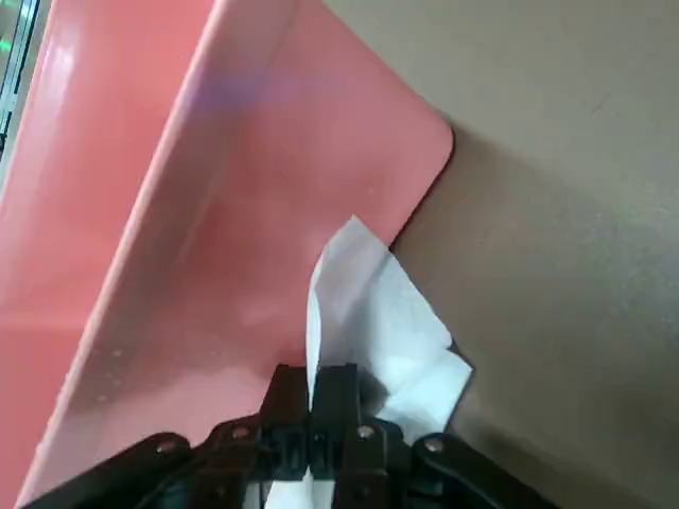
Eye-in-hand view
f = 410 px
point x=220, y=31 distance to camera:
8.0 cm
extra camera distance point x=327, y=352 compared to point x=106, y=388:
3.0 cm
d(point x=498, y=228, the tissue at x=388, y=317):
5.3 cm
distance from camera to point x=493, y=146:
14.5 cm
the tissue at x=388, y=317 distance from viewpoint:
16.1 cm
